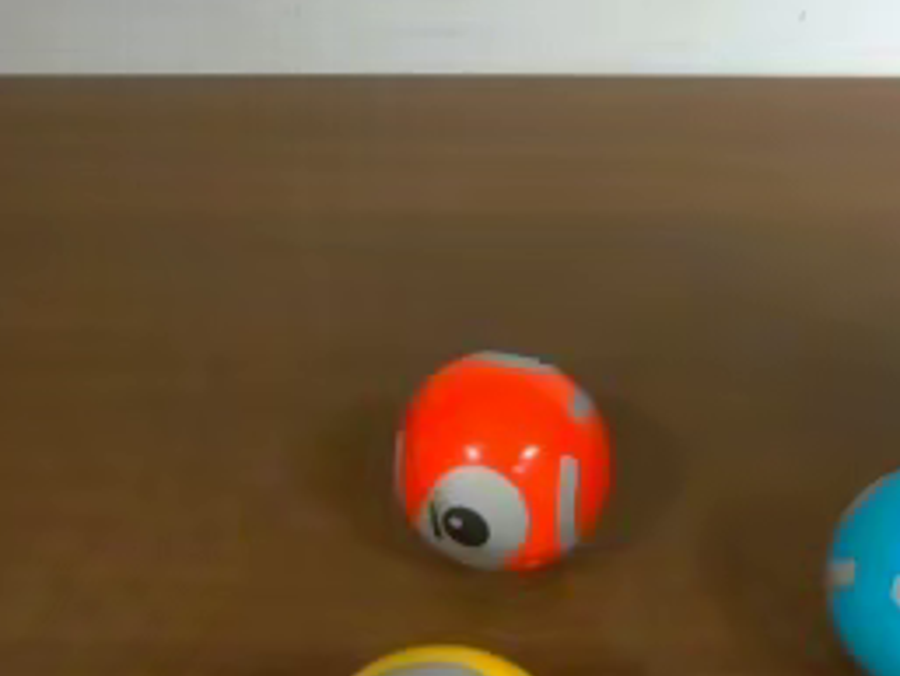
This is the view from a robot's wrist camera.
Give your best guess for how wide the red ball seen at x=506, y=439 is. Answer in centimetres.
I'd say 5.5 centimeters.
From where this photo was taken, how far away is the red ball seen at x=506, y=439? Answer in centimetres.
I'd say 29.0 centimeters.
